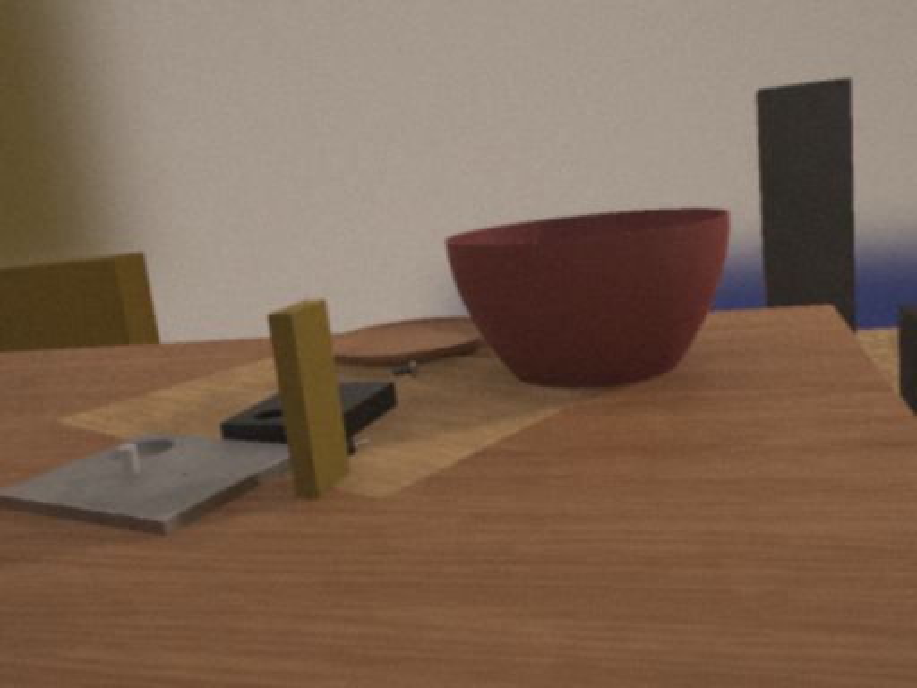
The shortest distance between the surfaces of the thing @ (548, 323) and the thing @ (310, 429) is 6.4 inches.
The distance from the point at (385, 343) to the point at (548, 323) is 13.0 inches.
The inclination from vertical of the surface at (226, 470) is 90°.
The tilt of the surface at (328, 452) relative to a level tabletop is 90°.
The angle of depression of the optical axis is 12°.
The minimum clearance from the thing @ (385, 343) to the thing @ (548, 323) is 1.8 inches.
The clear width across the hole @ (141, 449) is 1.8 inches.
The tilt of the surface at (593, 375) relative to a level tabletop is 55°.
